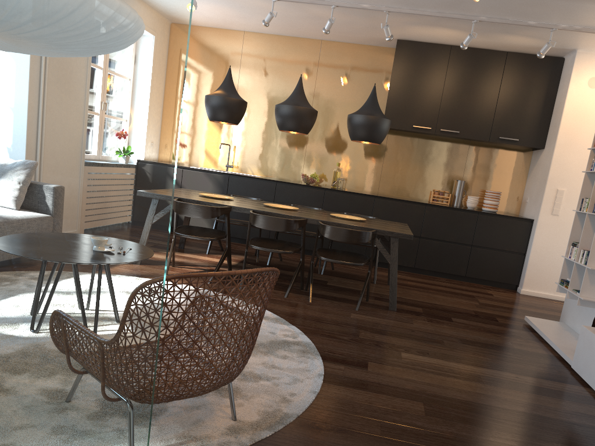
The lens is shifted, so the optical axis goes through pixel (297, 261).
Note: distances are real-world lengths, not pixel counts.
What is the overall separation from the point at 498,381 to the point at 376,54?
198 inches

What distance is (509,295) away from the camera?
5.95 meters

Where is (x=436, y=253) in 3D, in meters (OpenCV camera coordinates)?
(1.72, -0.10, 6.36)

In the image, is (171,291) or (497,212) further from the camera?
(497,212)

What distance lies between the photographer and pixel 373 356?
3.26 metres

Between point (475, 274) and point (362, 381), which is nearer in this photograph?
point (362, 381)

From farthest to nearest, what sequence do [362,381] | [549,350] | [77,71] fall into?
[549,350]
[362,381]
[77,71]

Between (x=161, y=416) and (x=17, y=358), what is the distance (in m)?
1.21

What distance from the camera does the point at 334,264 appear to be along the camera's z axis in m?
6.27

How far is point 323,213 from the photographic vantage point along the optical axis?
5093 millimetres

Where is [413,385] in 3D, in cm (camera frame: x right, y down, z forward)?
(65, 70, 288)

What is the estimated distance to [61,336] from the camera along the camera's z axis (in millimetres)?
1002

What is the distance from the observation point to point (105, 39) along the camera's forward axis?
2.93 ft

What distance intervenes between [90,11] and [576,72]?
6.11m

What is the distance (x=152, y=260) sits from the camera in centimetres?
95

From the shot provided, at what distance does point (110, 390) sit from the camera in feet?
3.29

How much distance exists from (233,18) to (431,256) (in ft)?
12.7

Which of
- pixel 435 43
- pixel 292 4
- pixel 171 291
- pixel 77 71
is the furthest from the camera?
pixel 435 43

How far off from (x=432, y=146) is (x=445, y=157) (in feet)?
0.77

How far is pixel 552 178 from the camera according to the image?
5.88 m

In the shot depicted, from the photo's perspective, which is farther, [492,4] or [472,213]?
[472,213]

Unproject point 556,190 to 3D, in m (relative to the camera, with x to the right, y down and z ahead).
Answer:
(2.97, -0.82, 5.89)

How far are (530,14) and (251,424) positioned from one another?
462cm
